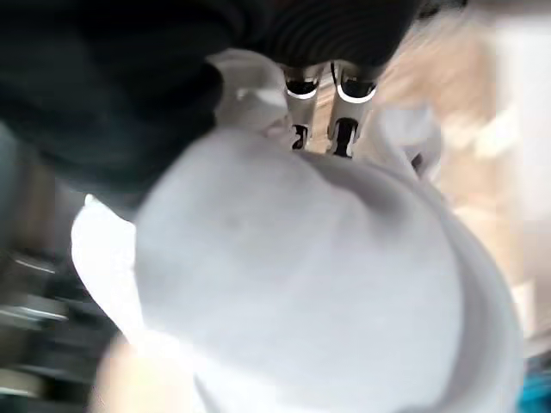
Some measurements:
- sensor-to-spot at x=278, y=335 distance: 2.5 inches
- measured depth of the spot at x=164, y=345: 2.7 inches
- dist the spot at x=480, y=298 to the spot at x=164, y=345: 3.3 inches
- dist the spot at x=269, y=399 to the spot at x=247, y=342: 0.7 inches
- 3D distance between the spot at x=211, y=231 and the spot at x=278, y=335: 1.1 inches
- depth of the spot at x=269, y=399: 2.7 inches
- measured depth of the spot at x=247, y=342: 2.5 inches
- the spot at x=480, y=298 z distance from camera: 2.9 inches
